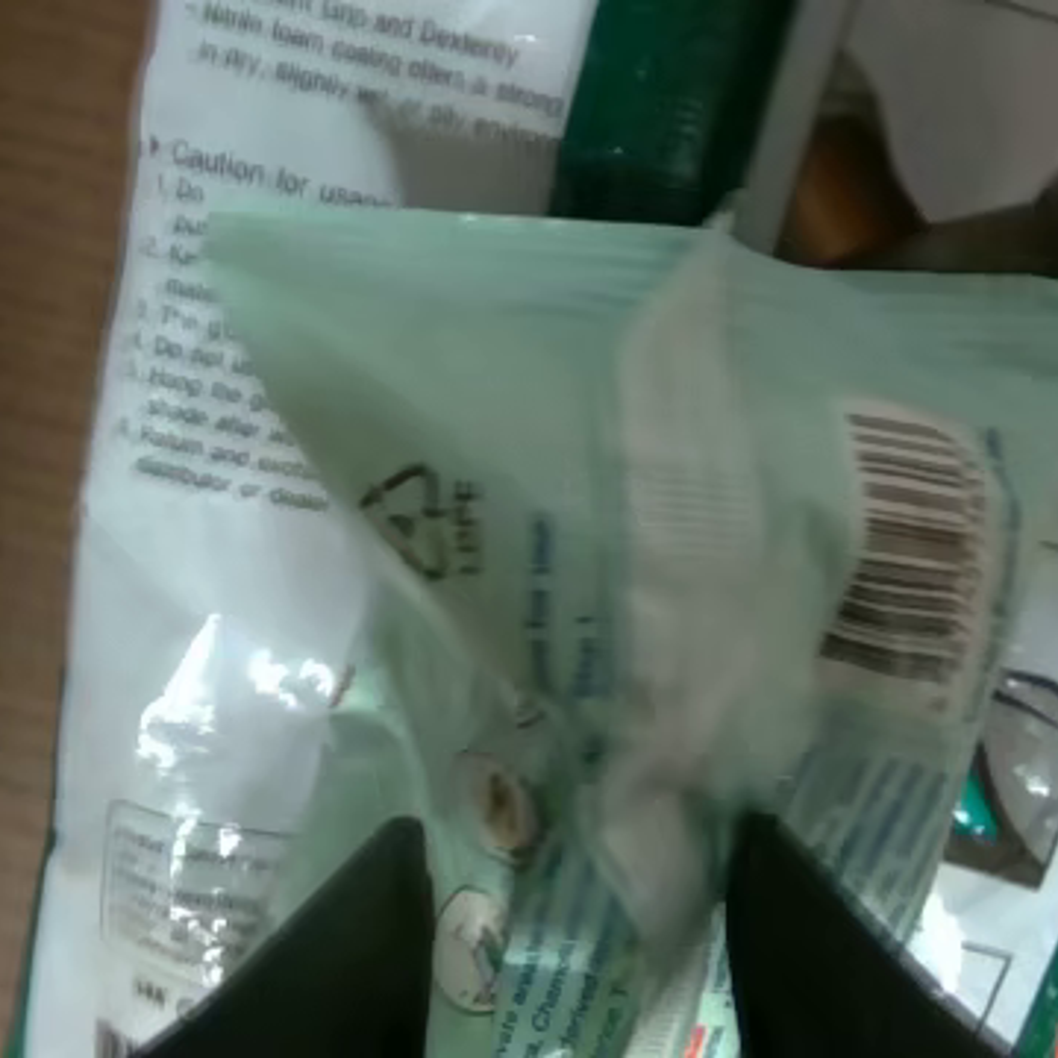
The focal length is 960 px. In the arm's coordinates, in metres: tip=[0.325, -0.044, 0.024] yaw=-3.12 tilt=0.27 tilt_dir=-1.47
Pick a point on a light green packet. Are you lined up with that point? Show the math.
Light green packet: pixel (650, 430)
Where the gripper would land: (558, 868)
Offset right in the picture ≈ 0.008 m
Offset up in the picture ≈ 0.045 m
Picture right, in the arm's axes = (cos(yaw), sin(yaw)) = (cos(-3.12), sin(-3.12)) = (-1.000, -0.022)
Picture up, in the arm's axes = (-sin(yaw), cos(yaw)) = (0.022, -1.000)
Move = offset right × picture right + offset up × picture up = 0.008 × (-1.000, -0.022) + 0.045 × (0.022, -1.000) = (-0.007, -0.045) m
New position = tip + move = (0.325, -0.044) + (-0.007, -0.045) = (0.318, -0.089) m
Length of the move = √((-0.007)² + (-0.045)²) = 0.046 m
Lined up (within 0.02 m)? 0.046 ≥ 0.02, so no
